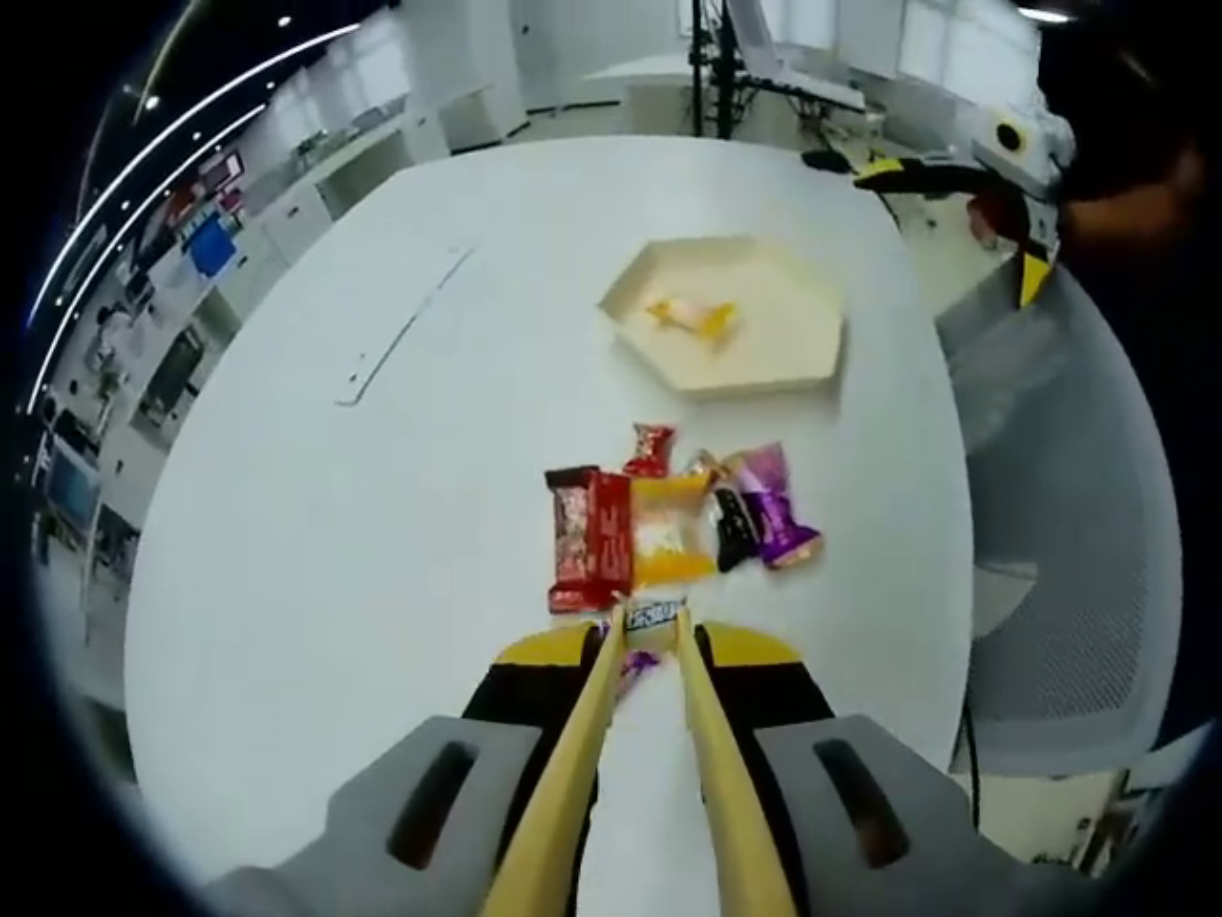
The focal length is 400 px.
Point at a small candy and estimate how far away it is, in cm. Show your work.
Position in the image: (655, 438)
Edge pixels: (645, 476), (653, 425)
Span in pixels = √((653 − 645)² + (476 − 425)²) = 52 px
Actual span ≈ 3.7 cm
Distance = focal length × actual span ÷ span in pixels = 400 × 3.7 ÷ 52 = 28.5 cm
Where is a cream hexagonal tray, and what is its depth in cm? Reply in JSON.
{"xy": [783, 342], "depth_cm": 32.5}
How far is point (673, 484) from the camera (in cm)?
25.9
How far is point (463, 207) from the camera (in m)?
0.542
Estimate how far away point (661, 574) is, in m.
0.233
